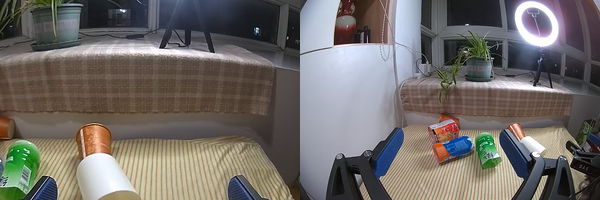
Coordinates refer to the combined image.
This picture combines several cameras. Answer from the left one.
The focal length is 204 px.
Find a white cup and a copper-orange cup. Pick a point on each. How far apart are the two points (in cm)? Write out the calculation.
White cup: at (107, 192), depth ≈ 23.3 cm
Copper-orange cup: at (94, 139), depth ≈ 35.6 cm
Gap across the image ≈ 6.9 cm
Depth gap = 35.6 - 23.3 = 12.3 cm
Straight-line distance = sqrt(gap across the image^2 + depth gap^2) = sqrt(6.9^2 + 12.3^2) = 14.1 cm
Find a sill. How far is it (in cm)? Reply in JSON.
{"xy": [107, 77], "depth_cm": 41.6}
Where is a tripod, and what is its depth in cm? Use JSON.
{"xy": [187, 0], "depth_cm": 42.8}
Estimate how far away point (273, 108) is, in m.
0.470
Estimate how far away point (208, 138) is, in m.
0.496
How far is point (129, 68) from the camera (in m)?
0.411
